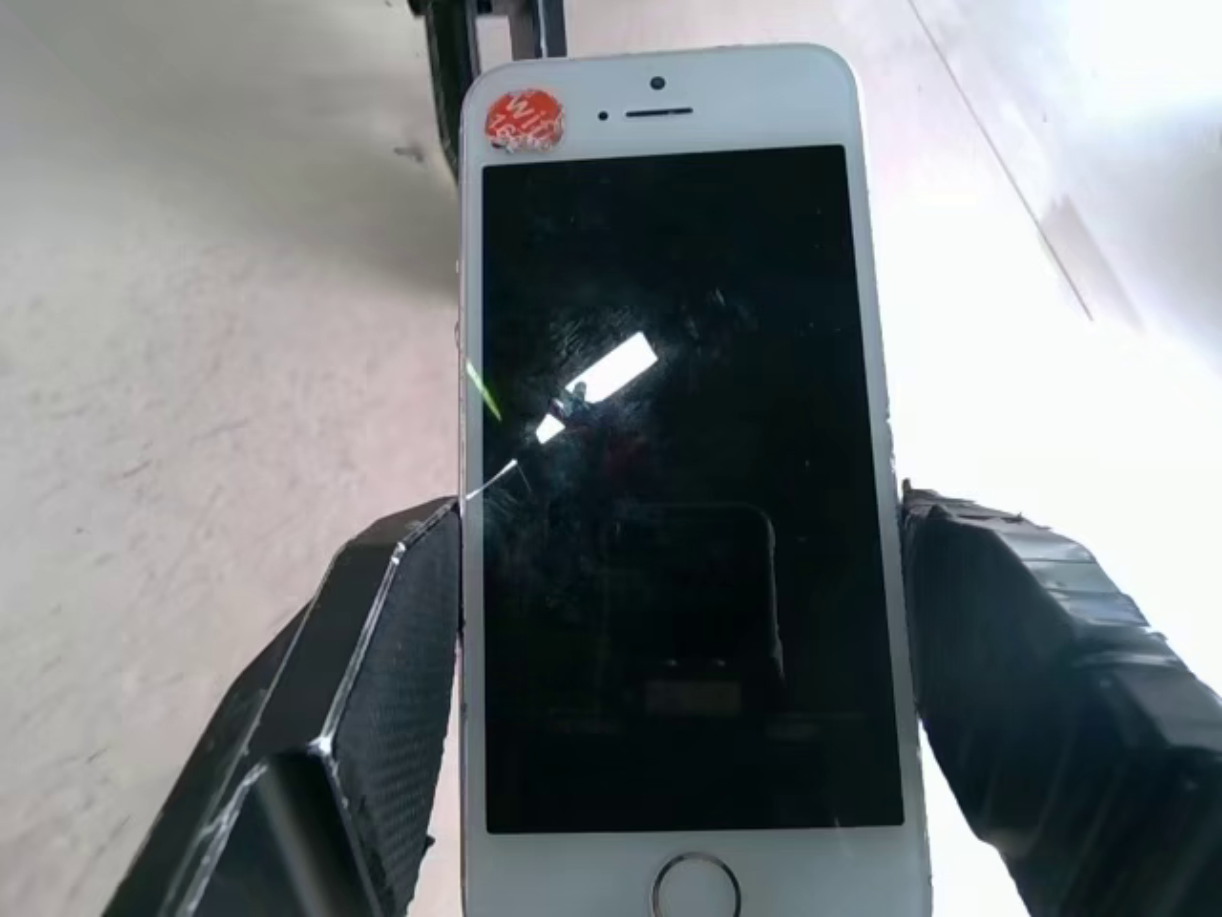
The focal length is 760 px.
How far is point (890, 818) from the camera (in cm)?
8.4
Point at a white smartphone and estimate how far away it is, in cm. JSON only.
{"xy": [690, 717], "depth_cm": 8.7}
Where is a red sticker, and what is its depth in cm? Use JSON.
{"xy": [524, 119], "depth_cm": 10.9}
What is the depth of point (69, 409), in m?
0.17
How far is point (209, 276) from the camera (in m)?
0.19
